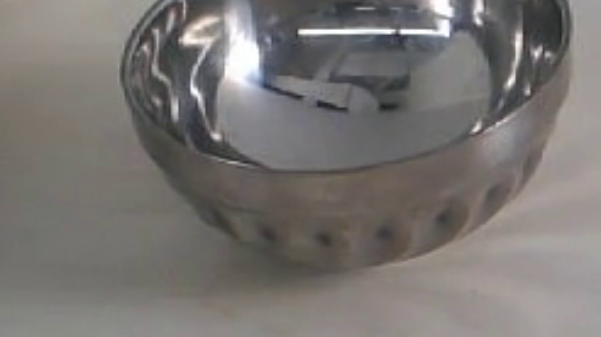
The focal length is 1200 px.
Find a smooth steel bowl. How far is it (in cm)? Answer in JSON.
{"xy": [345, 91], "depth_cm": 38.2}
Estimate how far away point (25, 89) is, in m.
0.480
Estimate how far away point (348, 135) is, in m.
0.367
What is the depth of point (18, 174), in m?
0.435
